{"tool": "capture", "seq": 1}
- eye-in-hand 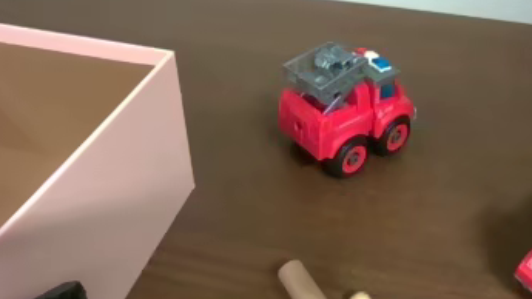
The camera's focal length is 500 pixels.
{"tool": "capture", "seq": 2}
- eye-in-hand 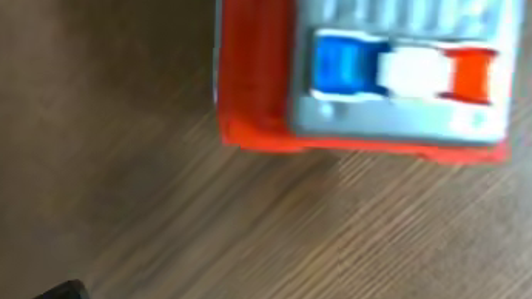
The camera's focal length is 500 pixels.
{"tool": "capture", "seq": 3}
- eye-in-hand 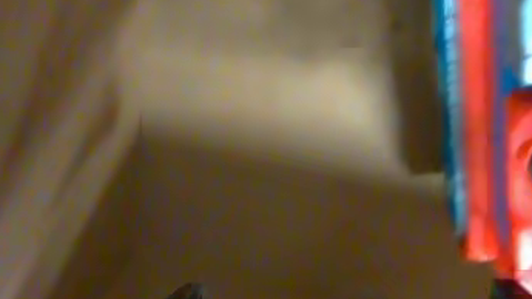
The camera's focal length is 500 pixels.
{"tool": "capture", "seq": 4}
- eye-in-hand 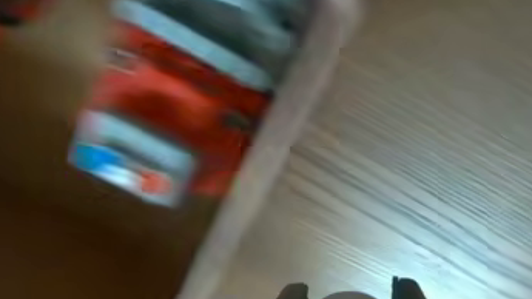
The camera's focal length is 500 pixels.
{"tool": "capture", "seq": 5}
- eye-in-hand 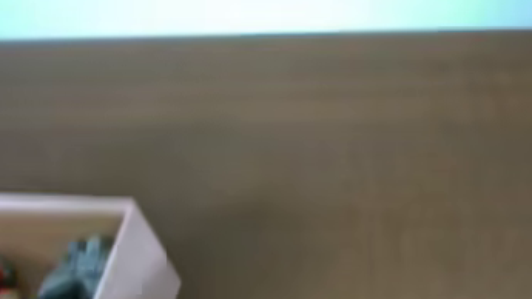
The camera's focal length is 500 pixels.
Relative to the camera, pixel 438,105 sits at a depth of 49 cm.
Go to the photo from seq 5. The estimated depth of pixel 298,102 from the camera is 52 cm.
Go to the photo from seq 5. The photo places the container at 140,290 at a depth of 33 cm.
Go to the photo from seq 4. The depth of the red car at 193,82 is 16 cm.
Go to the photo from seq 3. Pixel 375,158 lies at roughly 15 cm from the camera.
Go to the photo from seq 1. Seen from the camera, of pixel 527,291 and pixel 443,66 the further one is pixel 443,66.
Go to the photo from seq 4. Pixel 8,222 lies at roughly 27 cm from the camera.
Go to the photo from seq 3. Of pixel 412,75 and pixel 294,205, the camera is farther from pixel 294,205.
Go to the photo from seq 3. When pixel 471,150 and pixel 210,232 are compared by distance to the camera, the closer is pixel 471,150.
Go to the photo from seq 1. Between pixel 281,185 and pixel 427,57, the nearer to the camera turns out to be pixel 281,185.
